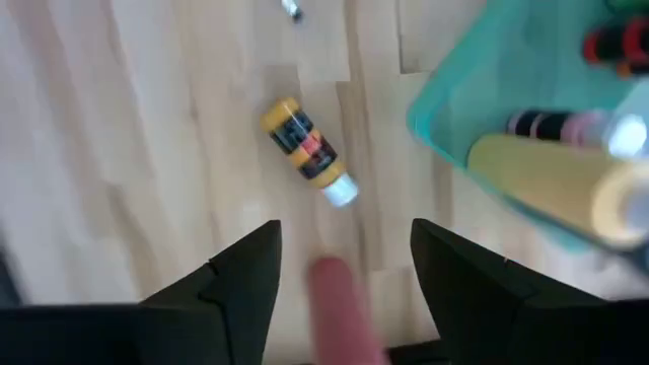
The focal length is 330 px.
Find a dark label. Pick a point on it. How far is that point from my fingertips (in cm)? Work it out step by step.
Where the fingertips would meet: at (354, 236), depth ≈ 10.9 cm
Dark label: at (293, 132), depth ≈ 25.4 cm
Ahead = object depth - fingertip depth = 25.4 - 10.9 = 14.5 cm
Right of the fingertips ≈ -3.3 cm
Down from the fingertips ≈ -5.5 cm
Straight-line distance = √(ahead² + right² + down²) = √(14.5² + (-3.3)² + (-5.5)²) = 15.9 cm
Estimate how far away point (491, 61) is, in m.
0.289
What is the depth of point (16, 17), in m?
0.245
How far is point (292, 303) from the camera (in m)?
0.329
